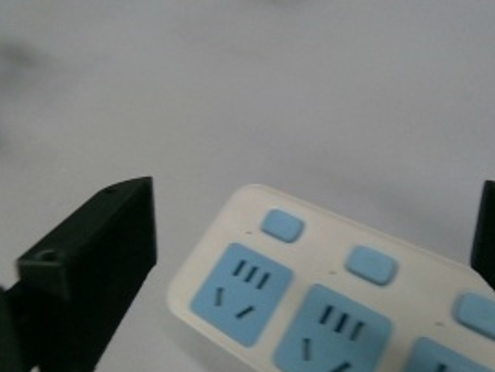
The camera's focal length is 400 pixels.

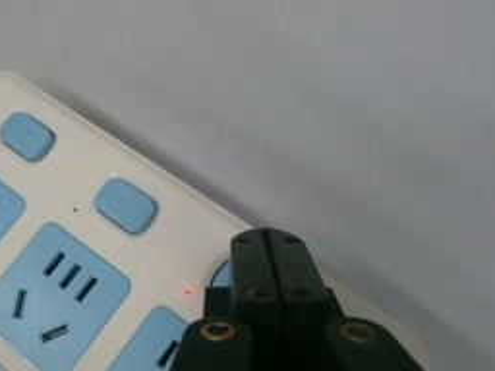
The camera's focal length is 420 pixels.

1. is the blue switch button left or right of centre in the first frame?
Right.
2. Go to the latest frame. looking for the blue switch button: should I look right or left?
Left.
